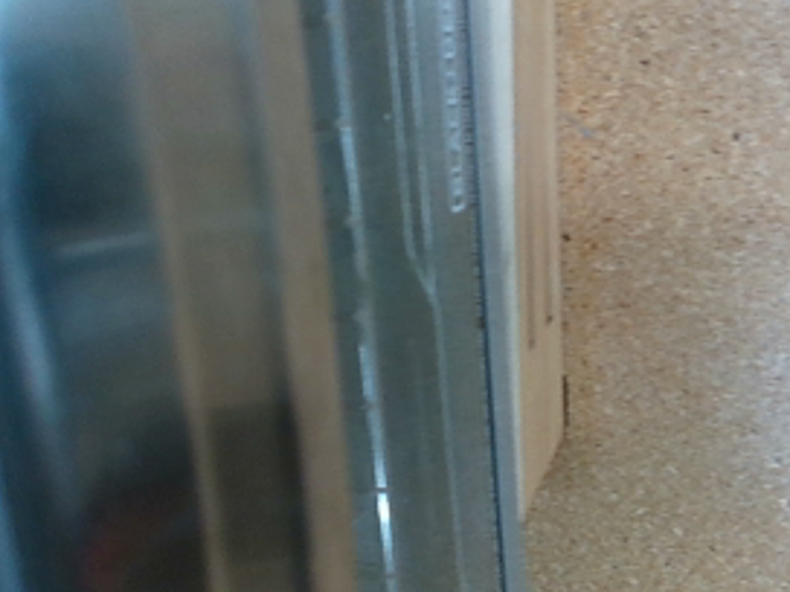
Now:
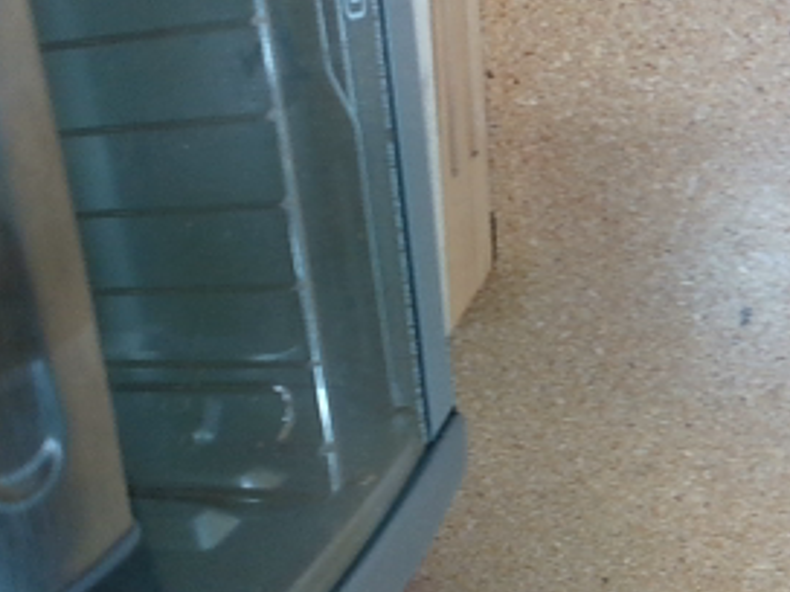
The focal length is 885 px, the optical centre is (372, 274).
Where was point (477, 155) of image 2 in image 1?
[552, 320]
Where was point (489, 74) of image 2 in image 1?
[565, 235]
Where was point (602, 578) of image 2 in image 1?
out of view
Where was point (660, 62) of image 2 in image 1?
[747, 237]
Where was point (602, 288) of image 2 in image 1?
[681, 464]
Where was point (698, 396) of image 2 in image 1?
[784, 586]
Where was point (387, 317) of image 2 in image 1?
[461, 504]
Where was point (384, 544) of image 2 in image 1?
out of view
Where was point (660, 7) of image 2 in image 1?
[748, 182]
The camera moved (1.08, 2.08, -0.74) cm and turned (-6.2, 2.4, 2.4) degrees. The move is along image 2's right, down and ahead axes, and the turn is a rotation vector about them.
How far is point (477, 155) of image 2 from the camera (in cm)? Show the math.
Match in image 1: (552, 320)
Lens distortion: small
Without the rotation = (552, 320) rotated by (6.2, -2.4, -2.4) degrees = (514, 217)
Parallax in y = 217 - 155 = 62 px
Pixels from centre = 217 - 274 = -57 px
Depth = (focal length * move down - pixels from centre * move ahead) / parallax = (885 * 2.08 - (-57) * (-0.74)) / 62 = (1840.8 - 42.18) / 62 = 1798.62 / 62 = 29.0 cm
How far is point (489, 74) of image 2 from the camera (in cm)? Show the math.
Match in image 1: (565, 235)
Lens distortion: small
Without the rotation = (565, 235) rotated by (6.2, -2.4, -2.4) degrees = (525, 132)
Parallax in y = 132 - 74 = 58 px
Pixels from centre = 132 - 274 = -142 px
Depth = (focal length * move down - pixels from centre * move ahead) / parallax = (885 * 2.08 - (-142) * (-0.74)) / 58 = (1840.8 - 105.08) / 58 = 1735.72 / 58 = 29.9 cm
